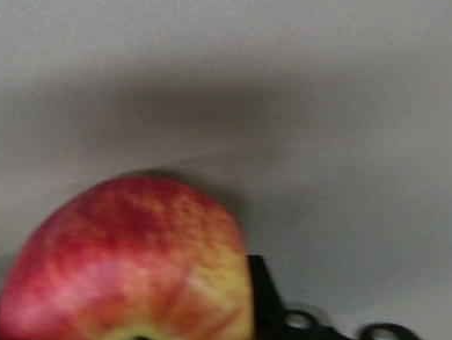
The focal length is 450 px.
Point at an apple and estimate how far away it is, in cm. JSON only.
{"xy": [128, 287], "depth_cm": 10.2}
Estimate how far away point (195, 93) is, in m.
0.146
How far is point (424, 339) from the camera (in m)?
0.165
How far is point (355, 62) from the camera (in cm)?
14.2
